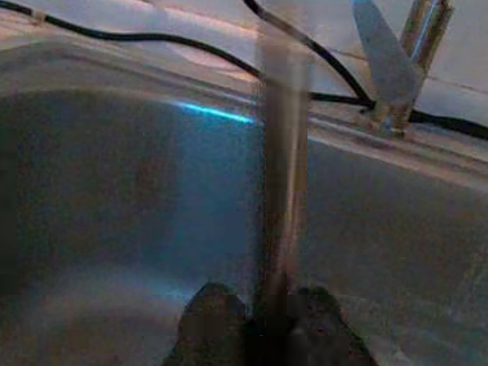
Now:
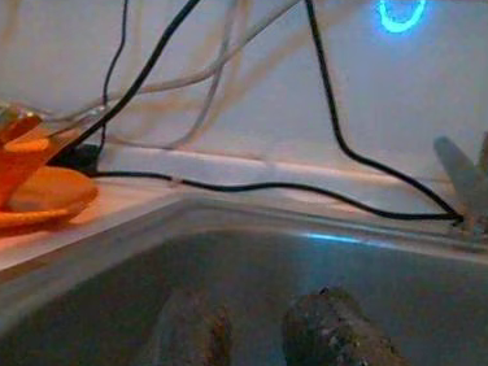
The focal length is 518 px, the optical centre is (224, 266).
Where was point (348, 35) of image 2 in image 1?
out of view
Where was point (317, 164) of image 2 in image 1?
[215, 16]
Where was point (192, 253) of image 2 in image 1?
[41, 116]
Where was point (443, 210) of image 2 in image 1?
[354, 93]
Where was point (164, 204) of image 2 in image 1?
[15, 45]
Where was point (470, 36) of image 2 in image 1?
out of view
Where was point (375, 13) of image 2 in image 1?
out of view
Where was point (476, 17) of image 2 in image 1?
out of view
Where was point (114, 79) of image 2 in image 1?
out of view
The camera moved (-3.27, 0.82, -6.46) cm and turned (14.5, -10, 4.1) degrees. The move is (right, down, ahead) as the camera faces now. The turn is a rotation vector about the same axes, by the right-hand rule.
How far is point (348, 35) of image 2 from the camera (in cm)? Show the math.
Same point in image 1: out of view, so can't triangulate
Estimated depth: about 46.1 cm
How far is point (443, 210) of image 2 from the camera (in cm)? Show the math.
Same point in image 1: (354, 93)
Lens distortion: small
With the camera's turn undone = (354, 93) rotated by (-14.5, 10, -4.1) degrees = (437, 213)
Disparity in x = 437 - 443 = -6 px, too small to triangulate
Estimated depth: about 46.6 cm
